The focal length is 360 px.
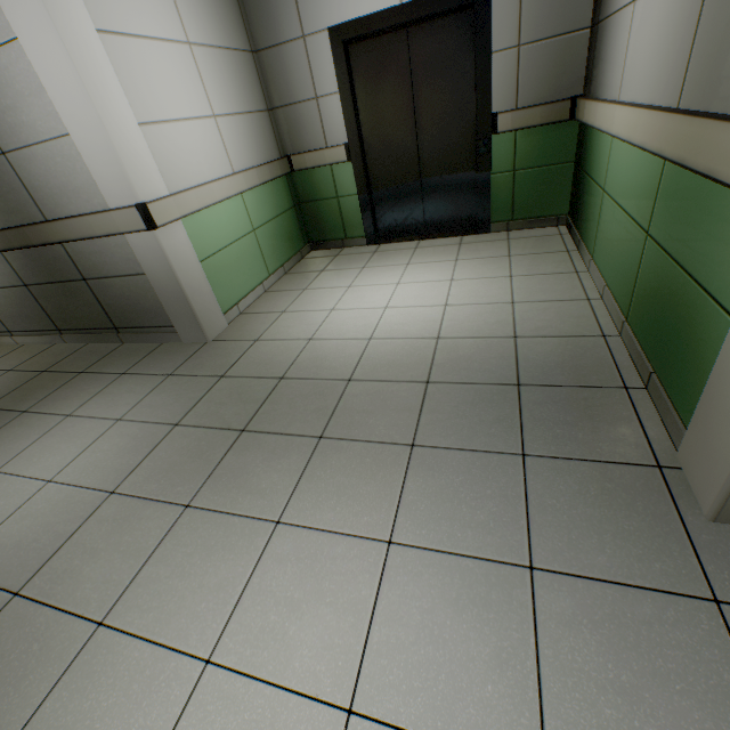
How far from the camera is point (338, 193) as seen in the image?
174 inches

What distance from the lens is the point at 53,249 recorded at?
309 cm

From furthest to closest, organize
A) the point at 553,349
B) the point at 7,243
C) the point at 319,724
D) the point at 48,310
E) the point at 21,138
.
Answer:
1. the point at 48,310
2. the point at 7,243
3. the point at 21,138
4. the point at 553,349
5. the point at 319,724

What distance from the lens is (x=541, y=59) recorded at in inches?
128

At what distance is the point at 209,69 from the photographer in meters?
3.19

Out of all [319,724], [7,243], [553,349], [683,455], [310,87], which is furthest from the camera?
[310,87]

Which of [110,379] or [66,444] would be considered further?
[110,379]

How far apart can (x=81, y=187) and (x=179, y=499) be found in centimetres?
241

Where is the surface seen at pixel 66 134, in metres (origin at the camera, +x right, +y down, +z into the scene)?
(-1.98, -1.54, 2.43)

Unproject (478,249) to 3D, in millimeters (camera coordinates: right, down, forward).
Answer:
(1195, -1219, 3844)

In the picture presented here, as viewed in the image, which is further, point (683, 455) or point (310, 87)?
point (310, 87)

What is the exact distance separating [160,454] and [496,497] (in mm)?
1812

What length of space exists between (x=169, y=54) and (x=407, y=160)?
2375mm

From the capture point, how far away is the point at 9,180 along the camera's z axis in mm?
2789

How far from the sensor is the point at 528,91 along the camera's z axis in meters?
3.40

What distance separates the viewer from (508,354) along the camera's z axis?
88.8 inches

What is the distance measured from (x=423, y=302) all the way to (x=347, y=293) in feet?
2.71

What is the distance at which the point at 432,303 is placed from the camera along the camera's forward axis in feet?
9.86

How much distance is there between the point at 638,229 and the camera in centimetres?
198

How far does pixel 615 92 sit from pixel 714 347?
2.09 metres

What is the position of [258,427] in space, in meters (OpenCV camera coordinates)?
(-0.62, 0.36, 2.13)

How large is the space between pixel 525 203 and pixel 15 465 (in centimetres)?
486

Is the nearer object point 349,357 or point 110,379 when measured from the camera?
point 349,357
